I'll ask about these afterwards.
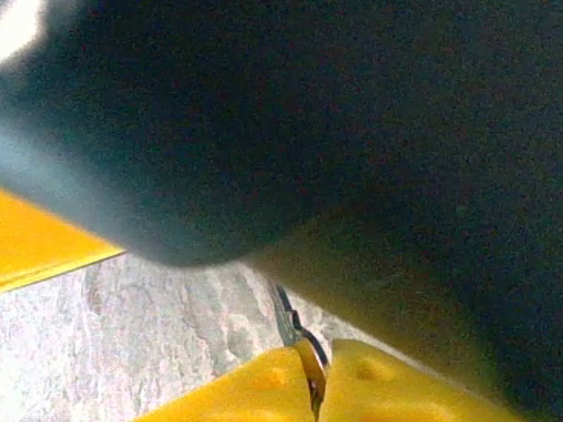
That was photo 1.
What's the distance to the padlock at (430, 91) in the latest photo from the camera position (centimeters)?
About 3.9cm
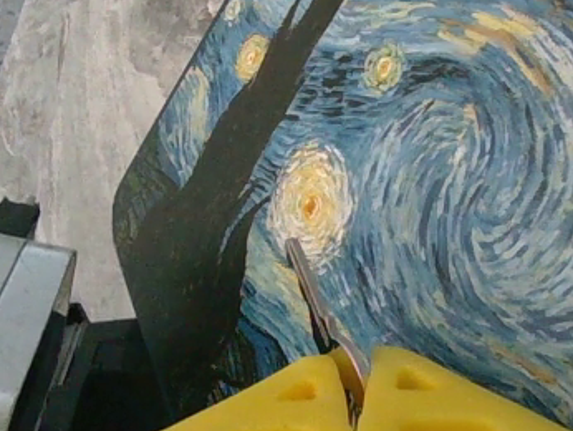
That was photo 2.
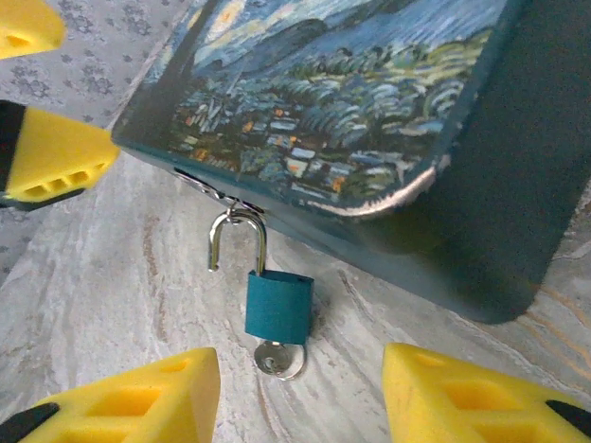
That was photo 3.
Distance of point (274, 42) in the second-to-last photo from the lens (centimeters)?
About 13.5cm
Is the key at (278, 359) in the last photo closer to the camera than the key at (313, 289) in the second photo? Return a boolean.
False
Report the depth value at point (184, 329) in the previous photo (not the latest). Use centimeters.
About 15.2cm
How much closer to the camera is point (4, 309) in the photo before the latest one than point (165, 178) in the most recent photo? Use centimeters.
18.3cm
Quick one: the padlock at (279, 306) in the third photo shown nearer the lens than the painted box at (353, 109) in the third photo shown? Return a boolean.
False
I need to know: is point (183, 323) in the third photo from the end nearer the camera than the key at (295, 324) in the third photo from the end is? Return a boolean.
False
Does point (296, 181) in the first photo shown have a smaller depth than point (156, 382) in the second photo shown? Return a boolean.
True
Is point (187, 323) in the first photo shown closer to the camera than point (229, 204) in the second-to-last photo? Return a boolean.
False
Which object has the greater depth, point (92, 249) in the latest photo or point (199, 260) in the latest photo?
Point (92, 249) in the latest photo
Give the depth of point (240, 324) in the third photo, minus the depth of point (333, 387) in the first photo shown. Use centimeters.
9.3cm
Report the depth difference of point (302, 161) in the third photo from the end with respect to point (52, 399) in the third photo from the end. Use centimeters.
About -16.7cm
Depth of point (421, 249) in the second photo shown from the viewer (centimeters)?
About 10.2cm
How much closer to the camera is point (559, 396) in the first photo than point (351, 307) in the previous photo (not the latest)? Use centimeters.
4.7cm
